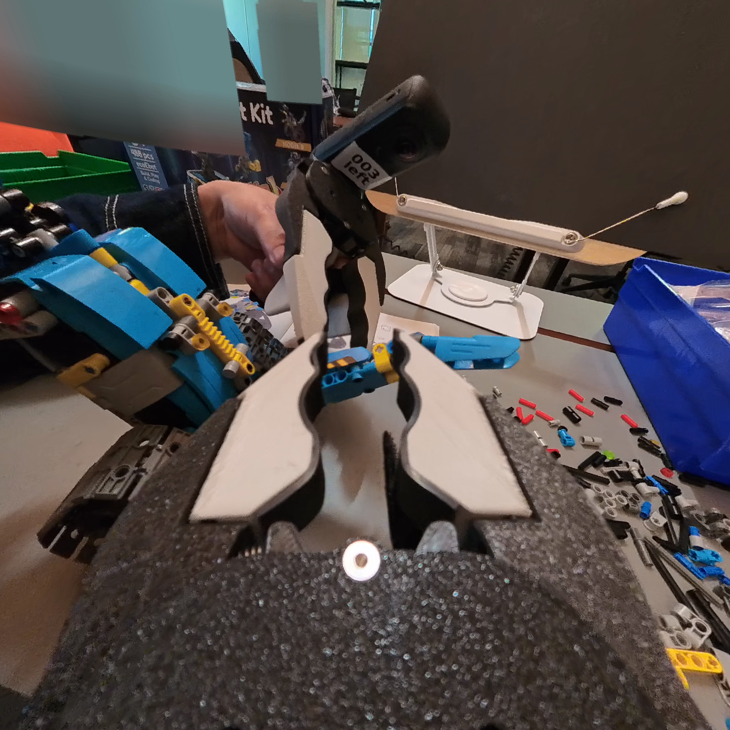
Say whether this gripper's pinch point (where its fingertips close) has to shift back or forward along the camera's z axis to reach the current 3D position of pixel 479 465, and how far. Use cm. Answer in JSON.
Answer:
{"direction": "back", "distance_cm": 8.0}

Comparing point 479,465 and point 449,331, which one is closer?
point 479,465

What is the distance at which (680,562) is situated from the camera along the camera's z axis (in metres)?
0.205

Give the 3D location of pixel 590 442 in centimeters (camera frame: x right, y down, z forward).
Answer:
(20.2, 7.0, 27.5)

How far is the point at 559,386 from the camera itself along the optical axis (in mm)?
343

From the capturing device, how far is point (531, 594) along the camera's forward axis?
0.047m

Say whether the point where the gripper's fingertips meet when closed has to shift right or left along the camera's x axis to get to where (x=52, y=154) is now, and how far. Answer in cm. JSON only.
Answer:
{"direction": "left", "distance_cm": 59.2}

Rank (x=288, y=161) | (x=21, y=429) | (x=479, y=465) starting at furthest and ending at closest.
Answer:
(x=288, y=161) > (x=21, y=429) > (x=479, y=465)

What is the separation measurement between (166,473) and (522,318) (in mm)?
482

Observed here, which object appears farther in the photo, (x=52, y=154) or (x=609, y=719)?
(x=52, y=154)

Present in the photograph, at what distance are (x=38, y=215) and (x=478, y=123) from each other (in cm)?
39.3

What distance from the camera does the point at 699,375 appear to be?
262 mm

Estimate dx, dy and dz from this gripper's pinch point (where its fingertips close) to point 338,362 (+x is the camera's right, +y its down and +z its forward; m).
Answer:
(-0.014, 0.014, 0.020)

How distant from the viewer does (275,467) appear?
7.2 centimetres

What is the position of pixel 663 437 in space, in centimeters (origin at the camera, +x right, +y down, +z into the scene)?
(28.1, 6.8, 28.8)

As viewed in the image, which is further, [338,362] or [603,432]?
[603,432]

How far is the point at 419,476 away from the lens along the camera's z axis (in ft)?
0.229

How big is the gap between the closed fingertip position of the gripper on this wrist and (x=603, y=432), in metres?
0.280

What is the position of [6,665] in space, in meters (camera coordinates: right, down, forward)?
(-0.165, 0.138, 0.141)

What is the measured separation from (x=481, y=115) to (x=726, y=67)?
0.193 m

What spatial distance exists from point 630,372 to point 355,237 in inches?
14.35

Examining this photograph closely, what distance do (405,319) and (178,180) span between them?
40.3 cm

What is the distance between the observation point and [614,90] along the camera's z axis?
287 mm

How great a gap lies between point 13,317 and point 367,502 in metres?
0.206

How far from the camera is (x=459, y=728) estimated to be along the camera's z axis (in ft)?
0.119

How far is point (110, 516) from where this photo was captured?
0.165 meters

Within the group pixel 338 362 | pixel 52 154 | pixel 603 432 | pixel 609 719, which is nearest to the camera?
pixel 609 719
